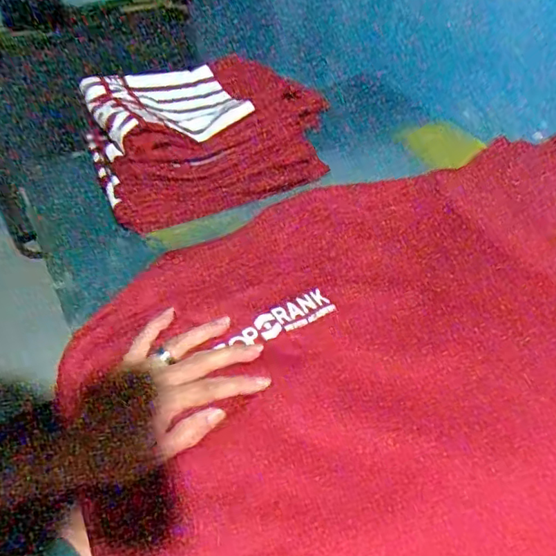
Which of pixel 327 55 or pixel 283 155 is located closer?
pixel 327 55

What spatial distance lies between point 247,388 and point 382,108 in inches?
17.52

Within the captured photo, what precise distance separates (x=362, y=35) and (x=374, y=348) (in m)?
0.334

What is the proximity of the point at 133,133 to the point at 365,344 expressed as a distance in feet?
1.275

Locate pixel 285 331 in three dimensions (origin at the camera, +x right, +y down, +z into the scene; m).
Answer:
(0.008, 0.054, 0.558)

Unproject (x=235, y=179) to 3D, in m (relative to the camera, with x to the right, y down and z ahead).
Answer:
(-0.060, -0.140, 0.776)

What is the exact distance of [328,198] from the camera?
0.663 metres

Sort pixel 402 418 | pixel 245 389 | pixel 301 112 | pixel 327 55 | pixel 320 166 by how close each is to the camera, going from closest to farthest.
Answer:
1. pixel 245 389
2. pixel 402 418
3. pixel 327 55
4. pixel 301 112
5. pixel 320 166

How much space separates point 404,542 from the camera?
53.3 cm

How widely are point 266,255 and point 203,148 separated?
172 millimetres

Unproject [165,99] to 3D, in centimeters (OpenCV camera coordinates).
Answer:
(-17.7, -28.0, 86.2)

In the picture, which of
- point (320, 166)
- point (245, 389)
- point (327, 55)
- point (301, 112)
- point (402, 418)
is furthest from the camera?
point (320, 166)

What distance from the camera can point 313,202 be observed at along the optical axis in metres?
0.663

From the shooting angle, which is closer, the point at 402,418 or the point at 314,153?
the point at 402,418

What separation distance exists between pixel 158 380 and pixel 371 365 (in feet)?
0.708

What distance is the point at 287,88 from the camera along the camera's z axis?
0.709 meters

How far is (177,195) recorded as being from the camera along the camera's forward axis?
0.780 m

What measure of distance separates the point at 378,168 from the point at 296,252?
0.274 metres

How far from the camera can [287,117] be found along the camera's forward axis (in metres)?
0.750

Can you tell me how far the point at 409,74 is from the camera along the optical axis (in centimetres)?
68.9

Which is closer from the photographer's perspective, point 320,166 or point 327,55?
point 327,55

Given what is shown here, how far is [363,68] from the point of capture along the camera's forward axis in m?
0.656

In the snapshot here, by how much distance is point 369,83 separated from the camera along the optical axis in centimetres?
68.9
